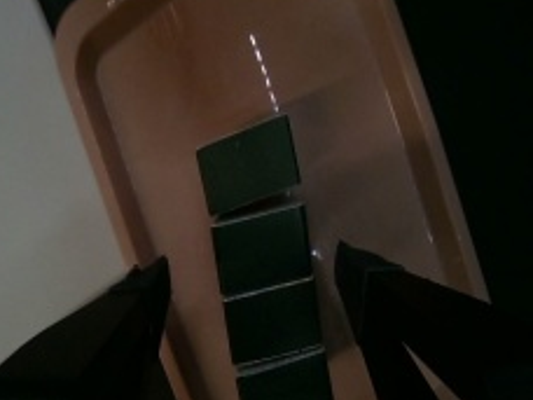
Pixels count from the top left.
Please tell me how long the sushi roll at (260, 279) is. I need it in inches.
approx. 1.5in
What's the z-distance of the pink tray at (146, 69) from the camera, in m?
approx. 0.177m
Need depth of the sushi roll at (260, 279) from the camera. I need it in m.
approx. 0.148m
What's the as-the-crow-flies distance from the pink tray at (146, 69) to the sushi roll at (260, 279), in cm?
approx. 9.5cm
